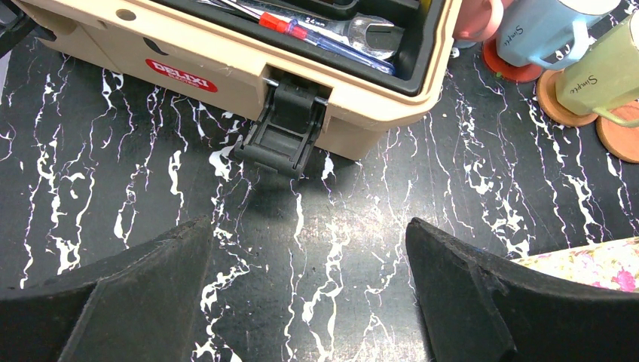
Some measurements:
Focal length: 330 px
From the fingertips, the distance to the yellow cup at (597, 83) comes to 412 mm.
Along the gripper's pointing direction, the pink cup at (482, 22) lies ahead of the fingertips by 292 mm.
The lateral offset of the pink cup at (482, 22) from the gripper fingertips is 193 mm right.
The red coaster at (522, 75) lies to the gripper's right.
